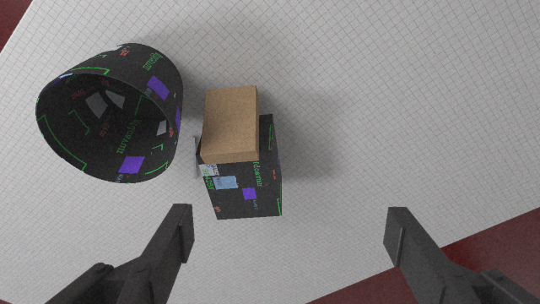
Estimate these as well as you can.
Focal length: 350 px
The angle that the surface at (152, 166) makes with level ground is 84 deg.
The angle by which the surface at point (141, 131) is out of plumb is 11 deg.
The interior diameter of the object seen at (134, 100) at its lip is 4.8 inches.
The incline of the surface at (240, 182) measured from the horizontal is 0 deg.
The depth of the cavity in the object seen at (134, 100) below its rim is 3.8 inches.
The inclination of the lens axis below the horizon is 51 deg.
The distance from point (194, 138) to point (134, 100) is 3.2 inches.
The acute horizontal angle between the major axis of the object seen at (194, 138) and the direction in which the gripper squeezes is 84 deg.
